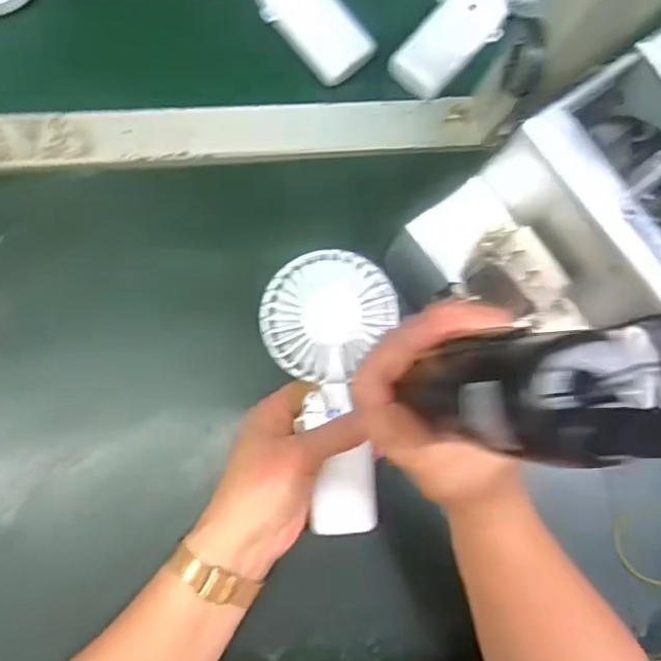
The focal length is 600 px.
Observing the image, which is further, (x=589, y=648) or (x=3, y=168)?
(x=3, y=168)

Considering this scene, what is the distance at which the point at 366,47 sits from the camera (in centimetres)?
46.5

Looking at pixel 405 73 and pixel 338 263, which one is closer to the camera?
pixel 338 263

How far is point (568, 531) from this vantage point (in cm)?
46.2

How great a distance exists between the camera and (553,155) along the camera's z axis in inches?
12.85

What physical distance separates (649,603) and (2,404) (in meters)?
0.475

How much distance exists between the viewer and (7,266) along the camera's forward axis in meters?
0.403

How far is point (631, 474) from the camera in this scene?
447 millimetres

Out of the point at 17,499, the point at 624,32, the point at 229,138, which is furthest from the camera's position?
the point at 229,138

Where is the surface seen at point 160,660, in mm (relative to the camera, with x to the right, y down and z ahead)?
(-96, 186, 327)

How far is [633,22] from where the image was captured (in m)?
0.337

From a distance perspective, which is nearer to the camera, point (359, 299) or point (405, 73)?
point (359, 299)

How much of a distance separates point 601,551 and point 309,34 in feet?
1.446

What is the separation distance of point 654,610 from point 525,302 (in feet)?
0.839

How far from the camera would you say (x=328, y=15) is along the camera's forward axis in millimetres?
454

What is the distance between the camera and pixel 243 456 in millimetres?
357

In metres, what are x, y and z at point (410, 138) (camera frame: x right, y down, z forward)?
(0.058, -0.143, 0.456)

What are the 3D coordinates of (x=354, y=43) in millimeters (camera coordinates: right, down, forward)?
(16, -216, 461)

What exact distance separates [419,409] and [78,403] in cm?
28.2

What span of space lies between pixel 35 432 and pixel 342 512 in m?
0.218

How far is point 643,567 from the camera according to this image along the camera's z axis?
44.2cm

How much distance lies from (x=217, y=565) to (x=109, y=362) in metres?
0.174

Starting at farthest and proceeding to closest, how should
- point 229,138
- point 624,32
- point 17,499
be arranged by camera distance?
point 229,138
point 17,499
point 624,32
